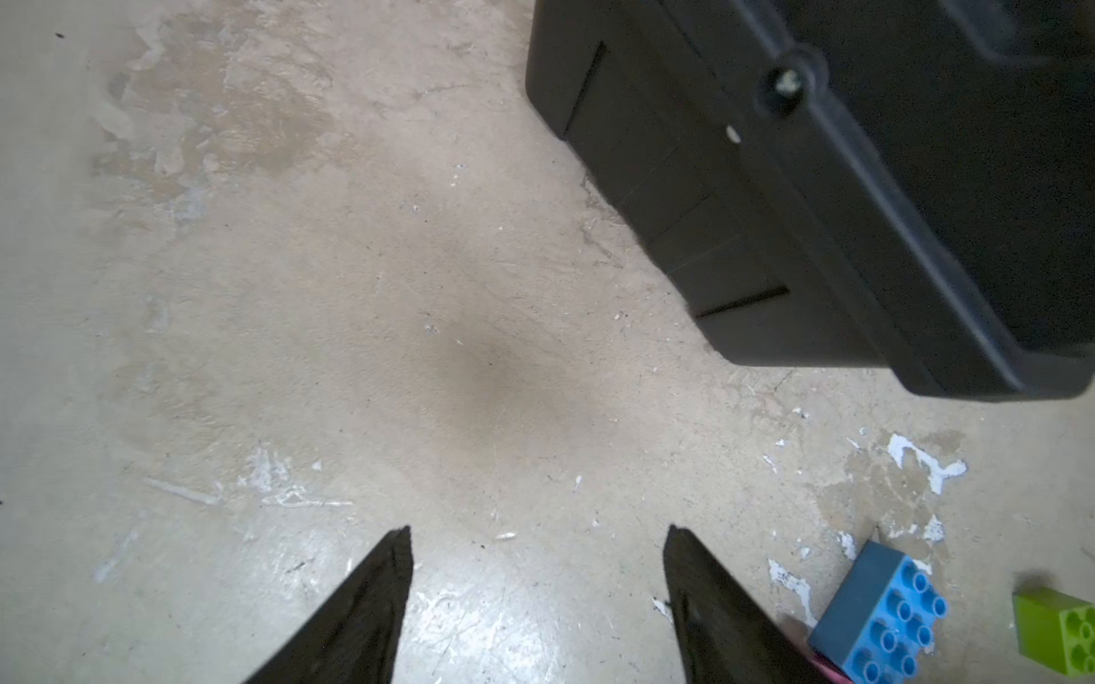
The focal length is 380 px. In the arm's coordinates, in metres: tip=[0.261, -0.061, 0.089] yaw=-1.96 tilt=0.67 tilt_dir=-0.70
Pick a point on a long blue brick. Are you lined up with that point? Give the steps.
Long blue brick: at (882, 617)
Where the gripper would land, going straight down: (501, 485)
Error right in the image ≈ 0.183 m
Error up in the image ≈ -0.062 m
Image right, in the arm's axes = (cos(yaw), sin(yaw)) = (cos(-1.96), sin(-1.96)) = (-0.379, -0.925)
Image up, in the arm's axes = (-sin(yaw), cos(yaw)) = (0.925, -0.379)
Move = error right × image right + error up × image up = 0.183 × (-0.379, -0.925) + (-0.062) × (0.925, -0.379) = (-0.127, -0.146) m
Goal = tip + move = (0.261, -0.061) + (-0.127, -0.146) = (0.134, -0.207) m
Length of the move = √((-0.127)² + (-0.146)²) = 0.194 m
Lined up (within 0.02 m)? 0.194 ≥ 0.02, so no
